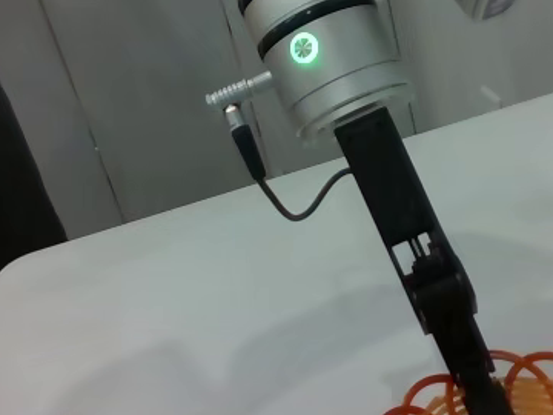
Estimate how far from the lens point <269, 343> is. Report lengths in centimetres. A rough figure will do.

56

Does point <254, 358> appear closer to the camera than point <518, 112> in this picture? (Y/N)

Y.

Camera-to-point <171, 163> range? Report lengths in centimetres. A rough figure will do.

184

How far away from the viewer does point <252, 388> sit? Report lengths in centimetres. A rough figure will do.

53

